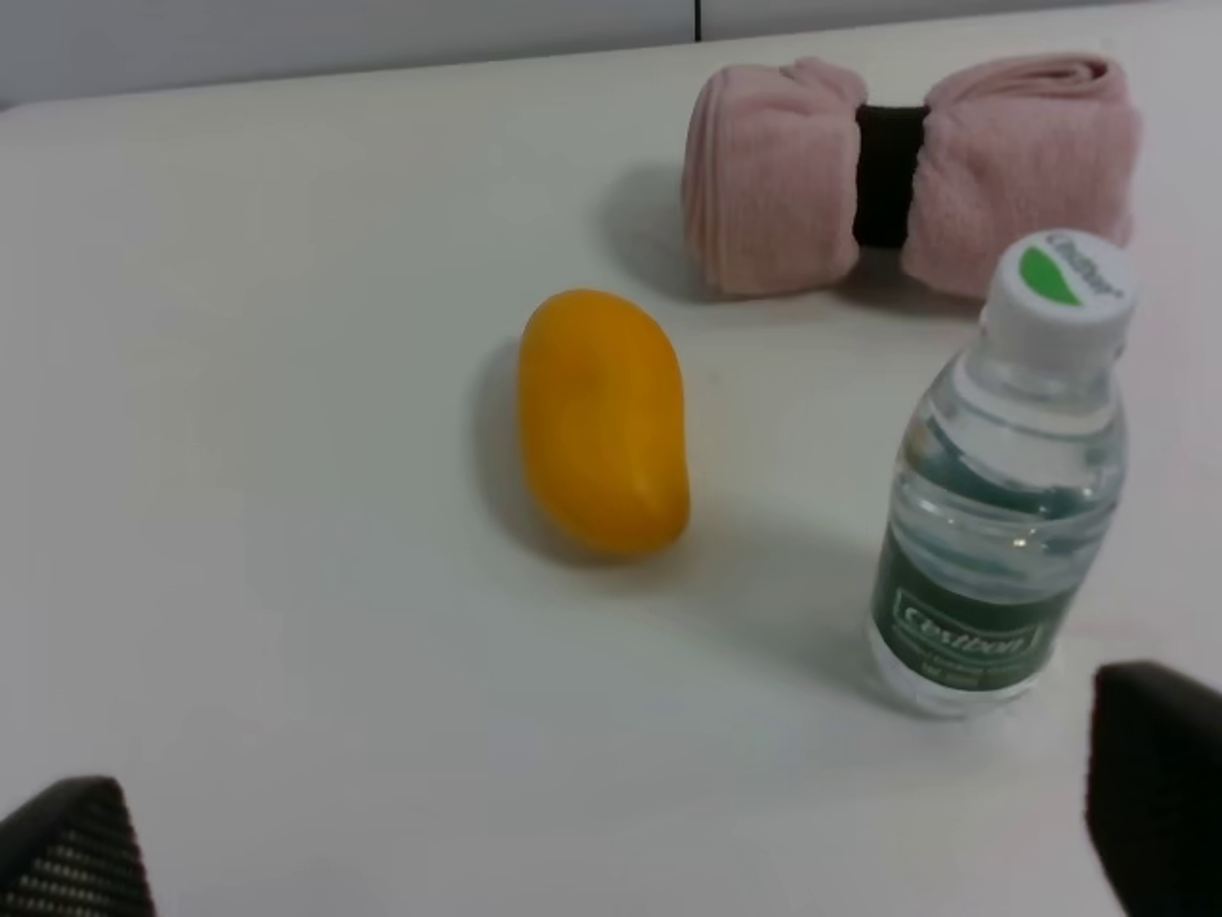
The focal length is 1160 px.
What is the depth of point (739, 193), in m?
0.499
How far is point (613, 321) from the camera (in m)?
0.468
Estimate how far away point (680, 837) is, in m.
0.390
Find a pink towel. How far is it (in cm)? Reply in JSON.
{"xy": [1033, 138], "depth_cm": 46.6}
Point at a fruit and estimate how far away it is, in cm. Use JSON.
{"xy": [600, 383], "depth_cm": 45.2}
